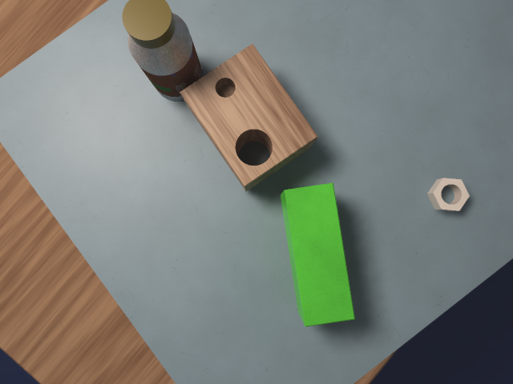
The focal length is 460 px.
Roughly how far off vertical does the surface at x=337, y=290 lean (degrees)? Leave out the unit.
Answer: 90
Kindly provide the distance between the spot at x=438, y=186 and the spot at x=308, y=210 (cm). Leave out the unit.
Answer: 12.0
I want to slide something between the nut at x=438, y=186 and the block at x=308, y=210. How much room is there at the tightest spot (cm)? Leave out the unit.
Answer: 8.6
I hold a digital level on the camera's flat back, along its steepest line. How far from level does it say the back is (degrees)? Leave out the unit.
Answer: 4
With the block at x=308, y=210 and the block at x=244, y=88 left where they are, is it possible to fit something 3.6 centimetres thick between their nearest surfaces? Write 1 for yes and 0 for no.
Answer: 0
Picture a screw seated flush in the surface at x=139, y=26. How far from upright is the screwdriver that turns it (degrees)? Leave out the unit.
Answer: 0
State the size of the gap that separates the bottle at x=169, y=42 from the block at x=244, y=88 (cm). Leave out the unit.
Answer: 0.7
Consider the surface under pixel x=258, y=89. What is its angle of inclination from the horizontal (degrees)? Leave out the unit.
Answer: 0
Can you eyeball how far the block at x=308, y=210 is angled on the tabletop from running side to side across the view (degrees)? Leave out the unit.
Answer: 82
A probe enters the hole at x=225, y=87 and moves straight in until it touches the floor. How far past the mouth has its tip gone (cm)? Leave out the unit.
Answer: 1.7
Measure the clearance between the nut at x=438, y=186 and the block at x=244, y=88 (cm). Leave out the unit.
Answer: 10.5
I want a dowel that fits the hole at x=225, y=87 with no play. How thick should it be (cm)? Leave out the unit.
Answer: 1.5
